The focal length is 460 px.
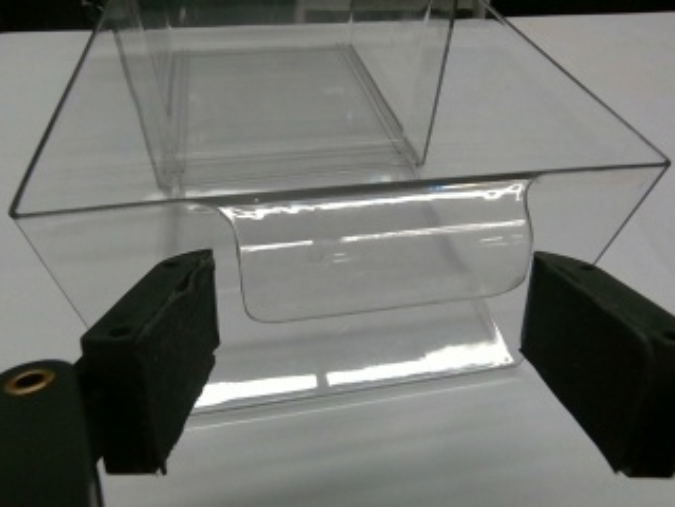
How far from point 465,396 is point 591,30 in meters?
0.462

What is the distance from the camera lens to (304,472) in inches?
6.07

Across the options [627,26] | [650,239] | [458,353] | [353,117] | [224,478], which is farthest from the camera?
[627,26]

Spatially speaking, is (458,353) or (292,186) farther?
(292,186)

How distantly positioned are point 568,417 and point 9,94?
40.1 centimetres

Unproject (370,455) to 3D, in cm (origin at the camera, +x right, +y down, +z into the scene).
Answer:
(1.1, 7.0, 15.9)

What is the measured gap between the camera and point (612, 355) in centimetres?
7.3

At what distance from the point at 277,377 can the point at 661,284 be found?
0.189m

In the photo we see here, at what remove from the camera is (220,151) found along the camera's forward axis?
0.287 m

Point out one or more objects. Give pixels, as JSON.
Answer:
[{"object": "clear drawer", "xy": [344, 212]}]

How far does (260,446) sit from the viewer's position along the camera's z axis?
15.9cm

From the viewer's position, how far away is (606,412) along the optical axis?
7.4 centimetres

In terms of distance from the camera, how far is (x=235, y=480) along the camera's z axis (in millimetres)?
151

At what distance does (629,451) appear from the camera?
0.229 feet

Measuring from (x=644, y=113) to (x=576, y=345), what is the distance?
1.145 feet

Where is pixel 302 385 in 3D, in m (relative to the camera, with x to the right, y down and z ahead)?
(-0.013, 0.051, 0.176)

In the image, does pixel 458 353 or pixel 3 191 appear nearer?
pixel 458 353

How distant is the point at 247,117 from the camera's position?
314 mm
